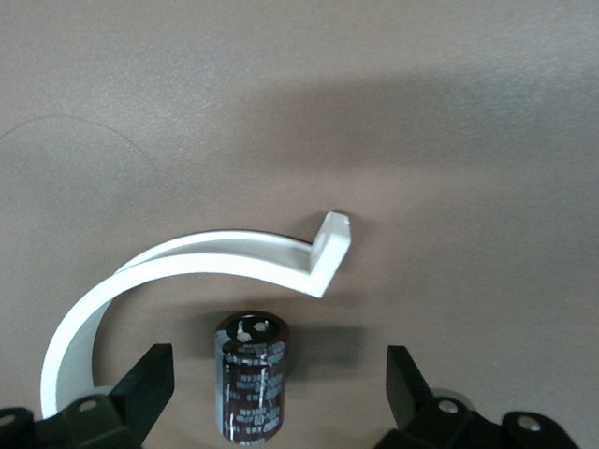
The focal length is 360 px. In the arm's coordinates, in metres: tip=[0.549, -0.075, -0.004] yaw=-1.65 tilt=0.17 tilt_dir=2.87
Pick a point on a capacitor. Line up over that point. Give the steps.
Capacitor: at (250, 339)
Spot straight below the gripper: (279, 365)
Offset right in the picture ≈ -0.010 m
Offset up in the picture ≈ 0.023 m
Picture right, in the arm's axes = (cos(yaw), sin(yaw)) = (cos(-1.65), sin(-1.65)) = (-0.079, -0.997)
Picture up, in the arm's axes = (-sin(yaw), cos(yaw)) = (0.997, -0.079)
Move = offset right · picture right + offset up · picture up = -0.010 · (-0.079, -0.997) + 0.023 · (0.997, -0.079) = (0.024, 0.008) m
New position = tip + move = (0.549, -0.075) + (0.024, 0.008) = (0.573, -0.067) m
Length of the move = √(0.024² + 0.008²) = 0.025 m
Lined up before moving (within 0.02 m)? 0.025 ≥ 0.02, so no
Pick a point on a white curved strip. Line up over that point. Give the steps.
White curved strip: at (298, 266)
Spot straight below the gripper: (279, 365)
Offset right in the picture ≈ 0.010 m
Offset up in the picture ≈ 0.055 m
Picture right, in the arm's axes = (cos(yaw), sin(yaw)) = (cos(-1.65), sin(-1.65)) = (-0.079, -0.997)
Picture up, in the arm's axes = (-sin(yaw), cos(yaw)) = (0.997, -0.079)
Move = offset right · picture right + offset up · picture up = 0.010 · (-0.079, -0.997) + 0.055 · (0.997, -0.079) = (0.054, -0.014) m
New position = tip + move = (0.549, -0.075) + (0.054, -0.014) = (0.603, -0.089) m
Length of the move = √(0.054² + (-0.014)²) = 0.056 m
Lined up before moving (within 0.02 m)? 0.056 ≥ 0.02, so no
